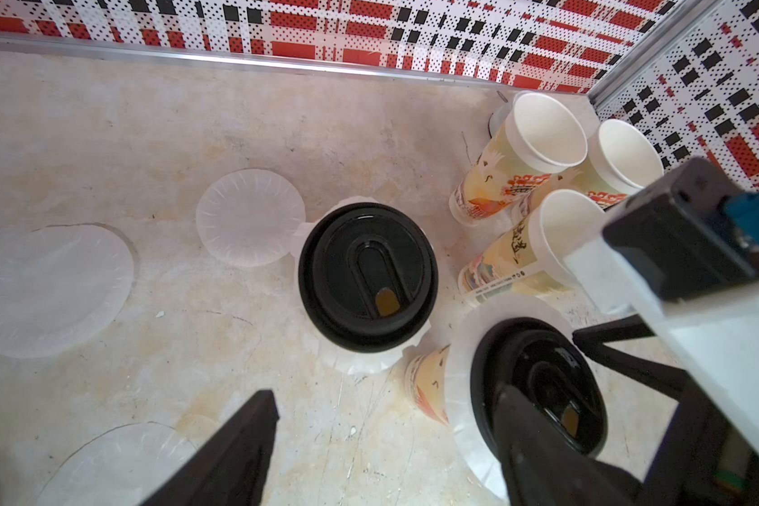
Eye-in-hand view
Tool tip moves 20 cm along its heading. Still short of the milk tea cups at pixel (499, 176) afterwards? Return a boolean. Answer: true
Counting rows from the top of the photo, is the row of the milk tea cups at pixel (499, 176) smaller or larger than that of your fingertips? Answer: smaller
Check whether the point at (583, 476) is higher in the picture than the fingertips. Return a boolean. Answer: false
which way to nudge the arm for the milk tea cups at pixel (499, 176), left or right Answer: right
